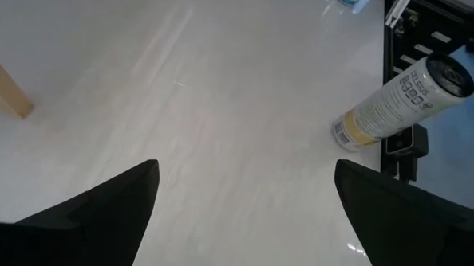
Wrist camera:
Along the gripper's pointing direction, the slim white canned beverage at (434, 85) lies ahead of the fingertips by 151 mm.
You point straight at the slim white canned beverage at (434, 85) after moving 197 mm to the right and 7 mm up.
